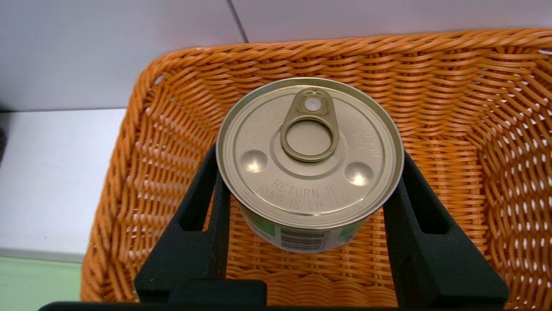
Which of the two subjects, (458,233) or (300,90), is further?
(300,90)

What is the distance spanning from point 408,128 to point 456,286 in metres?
0.187

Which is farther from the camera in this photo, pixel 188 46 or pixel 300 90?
pixel 188 46

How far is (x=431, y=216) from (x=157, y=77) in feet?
0.666

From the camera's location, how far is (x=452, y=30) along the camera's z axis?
7.01 inches

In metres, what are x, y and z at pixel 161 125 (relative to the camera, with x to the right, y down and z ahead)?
(-0.091, -0.025, 0.218)

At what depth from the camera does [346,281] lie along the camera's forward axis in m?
0.208

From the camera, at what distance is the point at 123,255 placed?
0.180 m

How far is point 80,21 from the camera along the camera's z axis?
206 millimetres

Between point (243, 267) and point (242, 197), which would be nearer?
point (242, 197)

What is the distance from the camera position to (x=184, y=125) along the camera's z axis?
0.236 meters

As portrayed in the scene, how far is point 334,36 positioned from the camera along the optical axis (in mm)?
193

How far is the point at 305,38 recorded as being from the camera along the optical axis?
0.645 feet

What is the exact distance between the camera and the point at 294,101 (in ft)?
0.356

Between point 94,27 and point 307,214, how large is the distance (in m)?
0.226

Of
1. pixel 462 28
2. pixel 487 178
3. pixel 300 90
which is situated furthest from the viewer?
pixel 487 178

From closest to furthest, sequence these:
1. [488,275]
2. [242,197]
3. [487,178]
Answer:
[488,275]
[242,197]
[487,178]

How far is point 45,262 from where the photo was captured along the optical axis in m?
0.277

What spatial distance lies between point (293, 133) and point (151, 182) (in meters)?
0.147

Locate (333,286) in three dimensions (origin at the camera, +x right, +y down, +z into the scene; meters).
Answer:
(0.041, 0.095, 0.206)

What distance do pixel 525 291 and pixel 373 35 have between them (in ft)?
0.606

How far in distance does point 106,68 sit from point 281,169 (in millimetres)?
245

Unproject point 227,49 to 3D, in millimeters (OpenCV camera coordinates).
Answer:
(-37, -79, 203)
